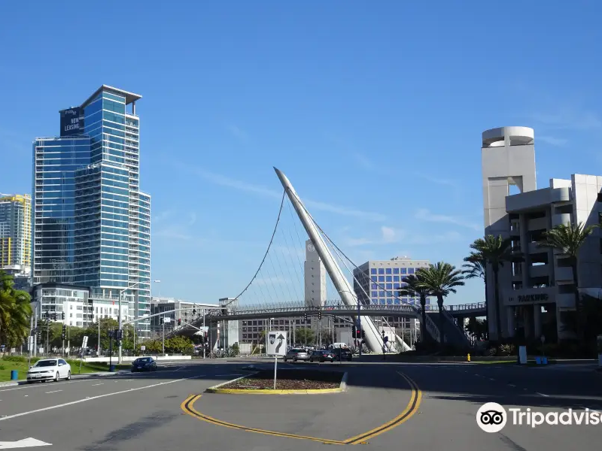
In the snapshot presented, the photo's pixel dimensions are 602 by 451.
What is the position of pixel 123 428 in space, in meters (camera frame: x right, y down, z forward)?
(-4.21, 4.82, 17.77)

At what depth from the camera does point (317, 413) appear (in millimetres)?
21450

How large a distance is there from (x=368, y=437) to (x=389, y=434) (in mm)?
600

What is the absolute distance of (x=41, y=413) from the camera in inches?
875

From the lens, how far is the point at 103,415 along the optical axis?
21405 millimetres

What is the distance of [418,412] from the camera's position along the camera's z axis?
2129 cm

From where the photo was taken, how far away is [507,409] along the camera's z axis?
2089 cm

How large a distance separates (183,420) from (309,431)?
4.10m

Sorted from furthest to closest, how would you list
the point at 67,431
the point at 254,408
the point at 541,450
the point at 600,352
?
the point at 600,352 → the point at 254,408 → the point at 67,431 → the point at 541,450

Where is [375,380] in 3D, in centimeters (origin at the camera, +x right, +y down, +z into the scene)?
(395, 820, 3953)

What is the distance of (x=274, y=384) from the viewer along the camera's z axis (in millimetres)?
30181

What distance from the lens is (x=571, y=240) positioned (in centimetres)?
7510

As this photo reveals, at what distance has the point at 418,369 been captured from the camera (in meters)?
56.3

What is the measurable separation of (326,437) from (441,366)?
49064 mm

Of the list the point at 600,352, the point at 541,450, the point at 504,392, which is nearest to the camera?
the point at 541,450

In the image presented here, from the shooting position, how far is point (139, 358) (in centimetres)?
6396

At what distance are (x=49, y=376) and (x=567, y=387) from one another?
30584mm

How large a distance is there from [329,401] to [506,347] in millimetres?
56422

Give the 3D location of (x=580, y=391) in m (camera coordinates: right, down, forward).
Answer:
(10.66, 6.33, 28.49)

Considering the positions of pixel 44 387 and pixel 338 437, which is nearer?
pixel 338 437

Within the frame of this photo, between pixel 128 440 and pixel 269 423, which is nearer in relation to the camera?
pixel 128 440

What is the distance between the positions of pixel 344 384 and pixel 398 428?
50.1 feet

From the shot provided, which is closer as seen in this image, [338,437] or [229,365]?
[338,437]
